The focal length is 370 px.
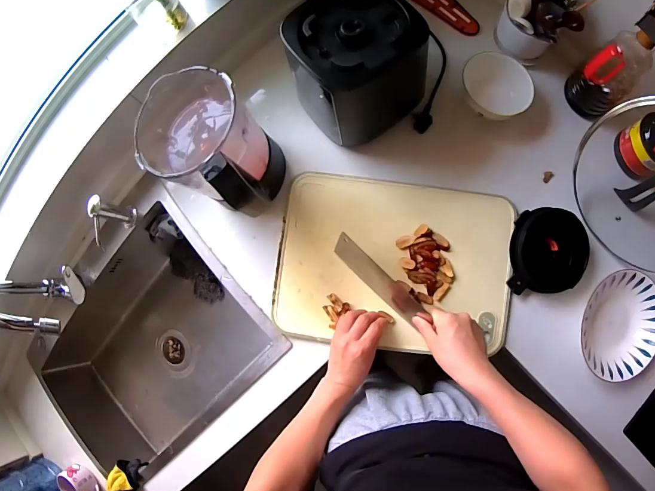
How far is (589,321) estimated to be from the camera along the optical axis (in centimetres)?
51.9

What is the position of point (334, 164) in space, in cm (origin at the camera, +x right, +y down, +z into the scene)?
(1.1, -13.7, 61.5)

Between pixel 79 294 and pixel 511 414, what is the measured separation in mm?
777

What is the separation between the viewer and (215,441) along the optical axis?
24.51 inches

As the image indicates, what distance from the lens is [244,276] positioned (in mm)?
627

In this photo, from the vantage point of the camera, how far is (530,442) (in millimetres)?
337

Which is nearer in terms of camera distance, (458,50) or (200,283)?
(458,50)

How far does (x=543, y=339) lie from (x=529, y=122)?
15.79 inches

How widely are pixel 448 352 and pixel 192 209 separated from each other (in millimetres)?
503

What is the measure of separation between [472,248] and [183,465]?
716mm

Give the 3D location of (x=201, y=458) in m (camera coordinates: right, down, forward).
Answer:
(-0.269, 0.426, 0.624)

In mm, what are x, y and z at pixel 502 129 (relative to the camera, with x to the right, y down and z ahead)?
(308, -209, 579)

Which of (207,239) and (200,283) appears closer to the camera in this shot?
(207,239)

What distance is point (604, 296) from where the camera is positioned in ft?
1.667

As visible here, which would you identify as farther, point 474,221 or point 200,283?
point 200,283

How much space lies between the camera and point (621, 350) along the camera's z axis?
488 millimetres

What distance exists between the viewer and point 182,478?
626 mm

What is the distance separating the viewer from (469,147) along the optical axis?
586 millimetres

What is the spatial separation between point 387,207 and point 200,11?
49.5 centimetres

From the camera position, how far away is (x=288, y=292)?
610mm

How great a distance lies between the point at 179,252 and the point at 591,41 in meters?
1.003
